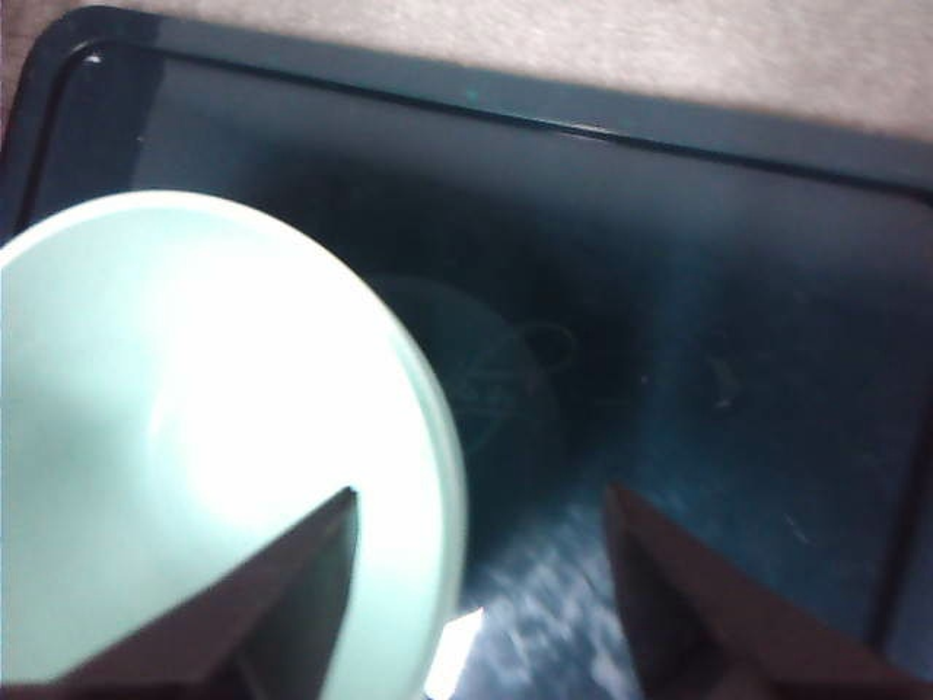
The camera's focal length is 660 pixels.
The dark tray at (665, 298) lies to the gripper's right.
The camera is separated from the dark tray by 0.151 m.
As shown by the wrist cam, the gripper reaches the dark tray in aim by moving up.
